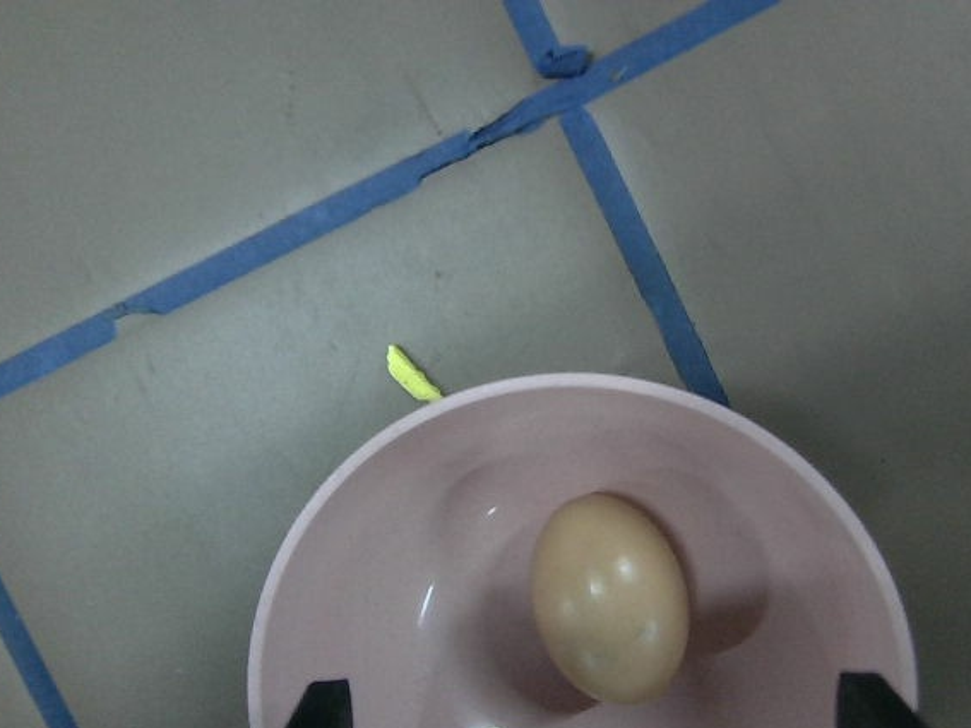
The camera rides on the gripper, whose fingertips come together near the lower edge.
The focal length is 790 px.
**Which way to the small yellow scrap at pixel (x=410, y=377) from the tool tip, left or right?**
left

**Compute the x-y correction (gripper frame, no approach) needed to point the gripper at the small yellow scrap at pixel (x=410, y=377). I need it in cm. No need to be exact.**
left by 4 cm, up by 6 cm

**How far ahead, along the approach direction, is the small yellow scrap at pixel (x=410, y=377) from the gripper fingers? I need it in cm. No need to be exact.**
6 cm

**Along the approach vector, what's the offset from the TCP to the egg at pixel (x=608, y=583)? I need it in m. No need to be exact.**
0.04 m

